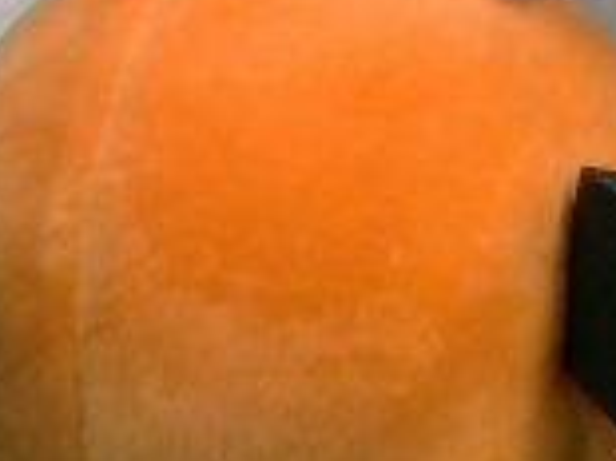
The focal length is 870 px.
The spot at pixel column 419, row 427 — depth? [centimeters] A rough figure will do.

8 cm

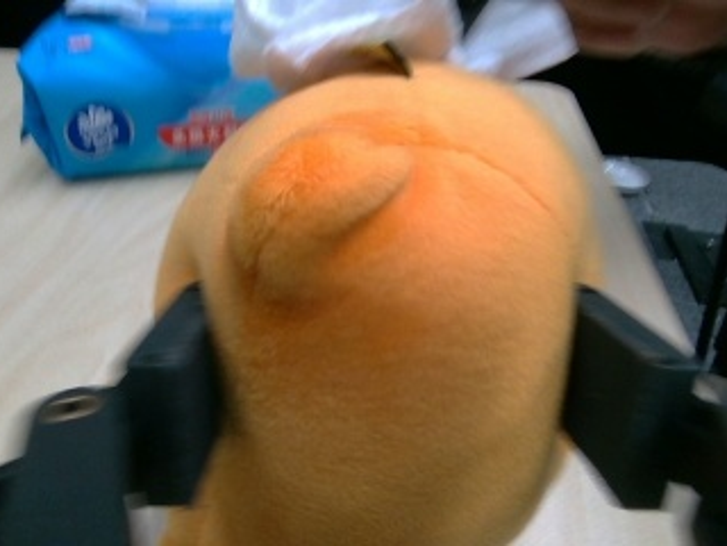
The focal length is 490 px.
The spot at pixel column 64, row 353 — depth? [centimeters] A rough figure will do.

19 cm

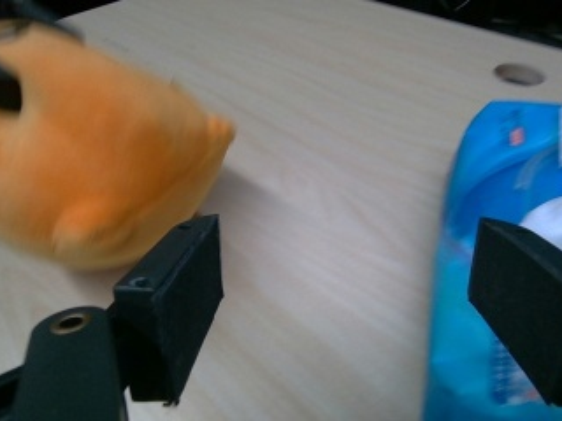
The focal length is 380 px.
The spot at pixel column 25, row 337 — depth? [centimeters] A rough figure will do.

22 cm

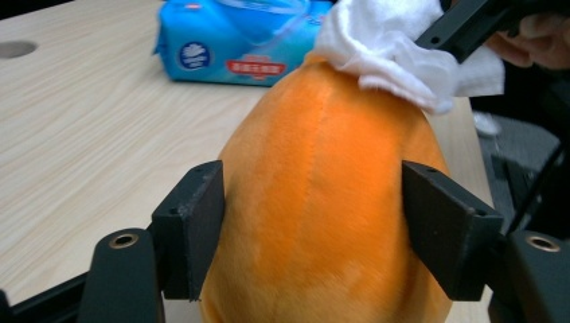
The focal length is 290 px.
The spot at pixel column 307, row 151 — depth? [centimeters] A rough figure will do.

8 cm

